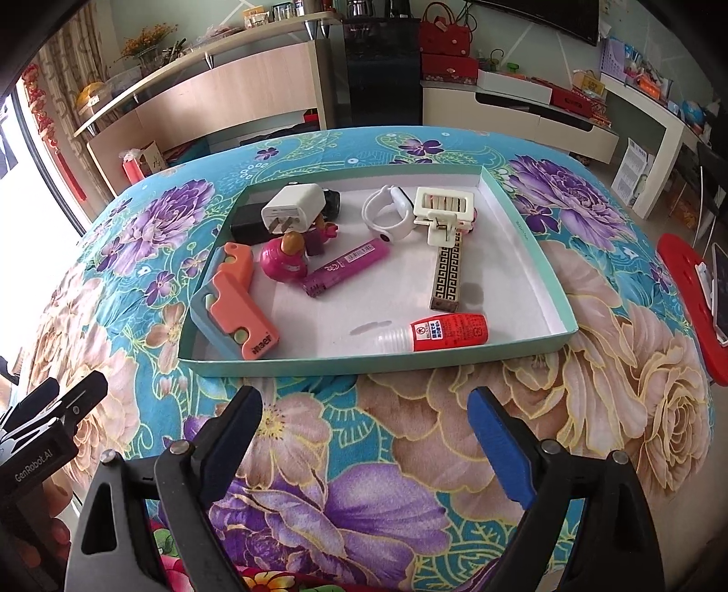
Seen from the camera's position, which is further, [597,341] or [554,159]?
[554,159]

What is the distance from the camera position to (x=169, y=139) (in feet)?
3.841

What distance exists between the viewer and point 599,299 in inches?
7.72

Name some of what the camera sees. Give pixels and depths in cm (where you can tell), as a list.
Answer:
- low TV stand (523,109): 97.0 cm
- white ring holder (387,210)
- red stool (692,310)
- orange-and-blue gadget (237,303): 18.5 cm
- pink toy (285,264): 20.9 cm
- patterned bar (446,278): 20.5 cm

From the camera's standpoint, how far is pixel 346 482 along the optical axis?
14.8 cm

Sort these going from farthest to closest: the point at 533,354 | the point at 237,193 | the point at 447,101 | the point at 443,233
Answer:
the point at 447,101 > the point at 237,193 > the point at 443,233 > the point at 533,354

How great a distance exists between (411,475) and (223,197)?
395mm

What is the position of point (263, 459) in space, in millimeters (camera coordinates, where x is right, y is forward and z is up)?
(-65, 158, -96)

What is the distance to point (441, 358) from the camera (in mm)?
169

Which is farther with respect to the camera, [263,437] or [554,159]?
[554,159]

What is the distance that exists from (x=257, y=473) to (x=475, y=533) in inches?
5.66

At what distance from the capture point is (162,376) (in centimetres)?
19.4

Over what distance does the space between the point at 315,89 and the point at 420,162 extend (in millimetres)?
775

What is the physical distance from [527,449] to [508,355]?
12.0 cm

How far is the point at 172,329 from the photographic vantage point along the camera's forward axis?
22.1 centimetres

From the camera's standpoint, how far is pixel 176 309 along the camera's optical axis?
234 millimetres

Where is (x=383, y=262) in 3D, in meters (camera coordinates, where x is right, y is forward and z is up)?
(0.018, 0.240, 0.045)

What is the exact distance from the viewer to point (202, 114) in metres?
1.096
